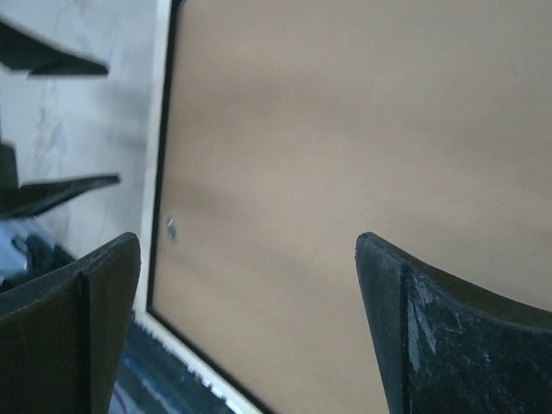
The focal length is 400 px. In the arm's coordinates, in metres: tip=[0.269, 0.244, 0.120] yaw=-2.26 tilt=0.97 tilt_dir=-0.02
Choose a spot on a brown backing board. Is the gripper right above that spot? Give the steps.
Brown backing board: at (400, 105)
Going straight down, the gripper lands at: (373, 200)
Offset right in the picture ~ 0.013 m
Offset up in the picture ~ 0.052 m
Picture right, in the arm's axes = (cos(yaw), sin(yaw)) = (cos(-2.26), sin(-2.26)) = (-0.636, -0.772)
Picture up, in the arm's axes = (-sin(yaw), cos(yaw)) = (0.772, -0.636)
Move = offset right * picture right + offset up * picture up = 0.013 * (-0.636, -0.772) + 0.052 * (0.772, -0.636) = (0.032, -0.043) m
Target = tip + move = (0.269, 0.244) + (0.032, -0.043) = (0.301, 0.201) m
Distance to move = sqrt(0.032**2 + (-0.043)**2) = 0.054 m
Lined up (within 0.02 m)? 0.054 >= 0.02, so no
